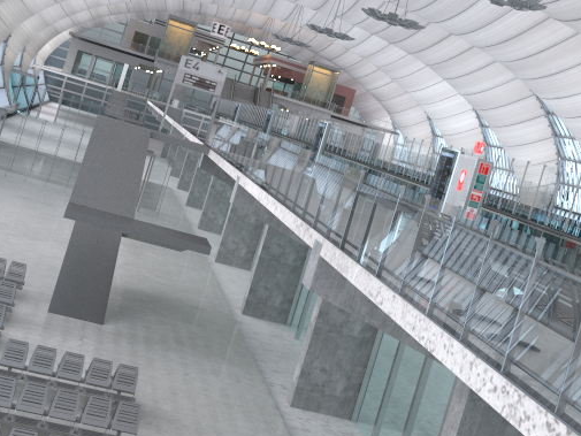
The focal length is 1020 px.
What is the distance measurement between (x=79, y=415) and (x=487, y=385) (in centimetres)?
1237

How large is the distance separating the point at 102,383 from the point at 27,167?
3325 centimetres

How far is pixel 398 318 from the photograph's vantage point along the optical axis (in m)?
10.3

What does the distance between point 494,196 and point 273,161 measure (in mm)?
7406

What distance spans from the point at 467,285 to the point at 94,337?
18557mm

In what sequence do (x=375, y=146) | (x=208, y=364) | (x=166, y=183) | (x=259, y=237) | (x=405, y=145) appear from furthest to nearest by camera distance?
(x=166, y=183), (x=259, y=237), (x=375, y=146), (x=405, y=145), (x=208, y=364)

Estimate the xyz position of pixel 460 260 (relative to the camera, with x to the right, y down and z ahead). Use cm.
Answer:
(151, 38, 901)

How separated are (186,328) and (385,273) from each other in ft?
63.6

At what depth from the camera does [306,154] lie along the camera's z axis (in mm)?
17121

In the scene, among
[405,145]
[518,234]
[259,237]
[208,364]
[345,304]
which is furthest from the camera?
[259,237]

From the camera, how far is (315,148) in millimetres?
34255

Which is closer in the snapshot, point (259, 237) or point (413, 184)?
point (413, 184)

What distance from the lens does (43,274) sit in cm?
3168

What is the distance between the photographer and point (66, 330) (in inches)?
1020

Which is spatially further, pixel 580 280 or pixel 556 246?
pixel 556 246

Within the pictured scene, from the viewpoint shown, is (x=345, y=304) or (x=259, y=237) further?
(x=259, y=237)

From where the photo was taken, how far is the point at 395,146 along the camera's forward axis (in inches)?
1380

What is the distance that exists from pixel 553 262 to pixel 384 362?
17.2m

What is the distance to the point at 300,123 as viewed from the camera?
5371cm

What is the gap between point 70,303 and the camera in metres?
27.9

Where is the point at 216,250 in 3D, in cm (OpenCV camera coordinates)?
(-314, 136, 4500)

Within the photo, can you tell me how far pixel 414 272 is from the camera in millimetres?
10153

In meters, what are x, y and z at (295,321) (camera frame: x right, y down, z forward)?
(0.18, 3.39, 34.14)
